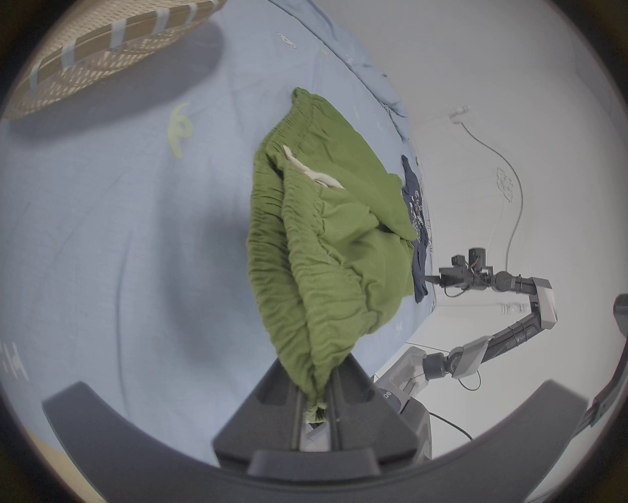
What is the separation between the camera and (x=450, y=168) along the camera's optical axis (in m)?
0.855

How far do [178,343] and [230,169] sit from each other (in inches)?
5.48

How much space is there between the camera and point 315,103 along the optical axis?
196mm

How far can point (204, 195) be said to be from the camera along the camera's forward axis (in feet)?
0.365

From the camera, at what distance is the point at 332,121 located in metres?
0.211

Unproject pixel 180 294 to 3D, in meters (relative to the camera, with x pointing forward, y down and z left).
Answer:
(0.092, 0.029, 0.089)

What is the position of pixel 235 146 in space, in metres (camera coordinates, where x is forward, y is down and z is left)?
(0.130, -0.095, 0.071)

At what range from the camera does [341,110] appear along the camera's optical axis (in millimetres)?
288

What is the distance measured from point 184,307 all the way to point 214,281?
2.8 cm

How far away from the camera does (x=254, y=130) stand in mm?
144

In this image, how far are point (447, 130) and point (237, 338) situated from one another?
1581 millimetres

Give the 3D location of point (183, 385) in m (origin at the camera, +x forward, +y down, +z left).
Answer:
(0.078, 0.093, 0.090)

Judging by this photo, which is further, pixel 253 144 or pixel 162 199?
pixel 253 144

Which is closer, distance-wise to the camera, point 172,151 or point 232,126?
point 172,151

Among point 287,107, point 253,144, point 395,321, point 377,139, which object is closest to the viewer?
point 253,144

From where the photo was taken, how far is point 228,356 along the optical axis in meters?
0.108

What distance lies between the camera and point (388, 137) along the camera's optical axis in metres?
0.543

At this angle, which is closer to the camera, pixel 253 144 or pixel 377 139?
pixel 253 144

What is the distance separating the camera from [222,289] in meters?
0.115

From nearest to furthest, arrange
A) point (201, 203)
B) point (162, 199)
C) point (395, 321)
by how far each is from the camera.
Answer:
point (162, 199)
point (201, 203)
point (395, 321)

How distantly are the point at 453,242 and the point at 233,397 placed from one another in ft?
3.767

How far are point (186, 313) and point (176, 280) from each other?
2.3 centimetres

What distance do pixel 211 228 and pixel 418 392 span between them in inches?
25.41
